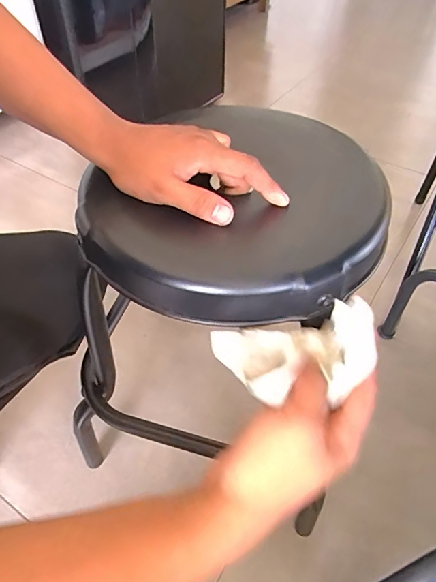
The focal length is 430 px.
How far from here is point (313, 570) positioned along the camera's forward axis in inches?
22.40

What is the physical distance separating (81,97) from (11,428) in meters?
0.557

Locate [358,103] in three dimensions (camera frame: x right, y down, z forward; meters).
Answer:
(0.505, -0.673, 1.538)

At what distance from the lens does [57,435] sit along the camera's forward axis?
2.293ft

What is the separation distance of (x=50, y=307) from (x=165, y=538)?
0.326 m

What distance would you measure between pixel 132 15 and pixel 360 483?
1566 millimetres

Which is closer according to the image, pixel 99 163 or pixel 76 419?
pixel 99 163

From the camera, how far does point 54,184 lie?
1.158 metres

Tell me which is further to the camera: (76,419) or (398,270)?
(398,270)

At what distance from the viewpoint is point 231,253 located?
350 mm

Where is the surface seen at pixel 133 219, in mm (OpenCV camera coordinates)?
(-72, -61, 368)

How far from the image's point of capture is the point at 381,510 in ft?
2.039

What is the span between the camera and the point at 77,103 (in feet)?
1.177

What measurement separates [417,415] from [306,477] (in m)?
0.569

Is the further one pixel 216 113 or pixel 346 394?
pixel 216 113

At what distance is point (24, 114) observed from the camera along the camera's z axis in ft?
1.214

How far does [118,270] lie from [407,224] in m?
0.939

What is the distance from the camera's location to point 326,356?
12.19 inches

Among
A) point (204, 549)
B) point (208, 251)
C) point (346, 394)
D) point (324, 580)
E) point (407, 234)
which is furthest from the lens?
point (407, 234)

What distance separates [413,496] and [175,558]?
0.522 metres

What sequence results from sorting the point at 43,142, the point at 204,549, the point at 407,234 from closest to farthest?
the point at 204,549 → the point at 407,234 → the point at 43,142

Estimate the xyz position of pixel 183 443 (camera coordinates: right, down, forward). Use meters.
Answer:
(-0.039, 0.174, 0.491)

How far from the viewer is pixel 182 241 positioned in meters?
0.354
